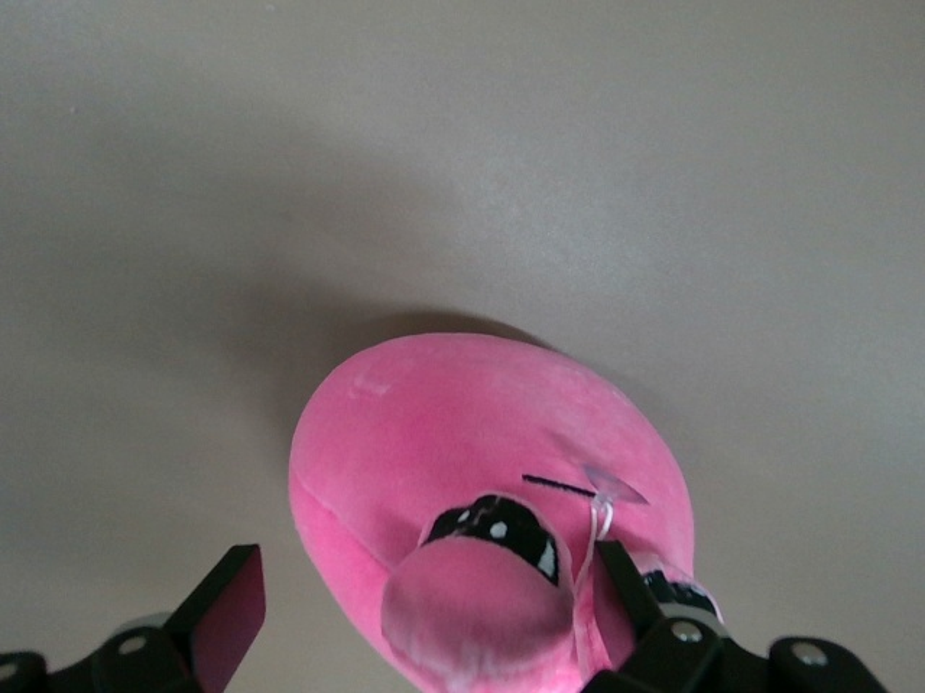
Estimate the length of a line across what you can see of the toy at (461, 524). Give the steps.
Physical size ~ 14.7 cm
Endpoints: (336, 598), (644, 418)
Size in pixels = sqrt((644 - 336)**2 + (598 - 418)**2) = 357 px
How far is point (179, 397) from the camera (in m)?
0.30
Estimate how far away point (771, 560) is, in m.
0.35
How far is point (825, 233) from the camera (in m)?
0.30
